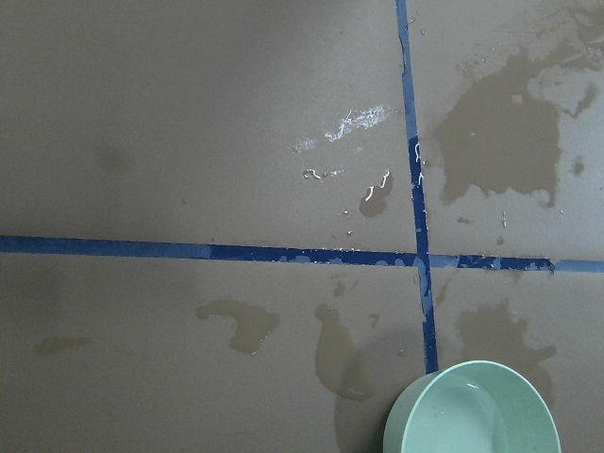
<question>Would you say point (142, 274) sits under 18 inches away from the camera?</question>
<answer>yes</answer>
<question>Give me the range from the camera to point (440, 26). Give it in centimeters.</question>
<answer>That's 38.9 centimeters.</answer>
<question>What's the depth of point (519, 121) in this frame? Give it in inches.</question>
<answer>I'd estimate 15.5 inches.</answer>
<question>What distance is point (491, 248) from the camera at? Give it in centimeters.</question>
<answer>The depth is 35.5 centimeters.</answer>
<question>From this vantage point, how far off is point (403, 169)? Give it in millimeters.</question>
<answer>346 millimeters.</answer>
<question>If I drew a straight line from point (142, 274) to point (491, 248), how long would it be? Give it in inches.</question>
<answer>My estimate is 10.4 inches.</answer>
